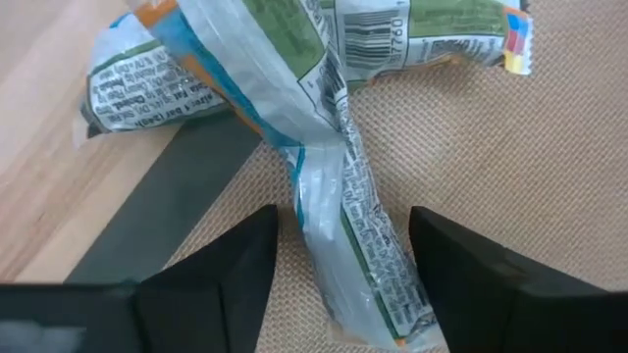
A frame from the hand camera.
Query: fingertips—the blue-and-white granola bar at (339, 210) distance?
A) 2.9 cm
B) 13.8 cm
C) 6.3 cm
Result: A
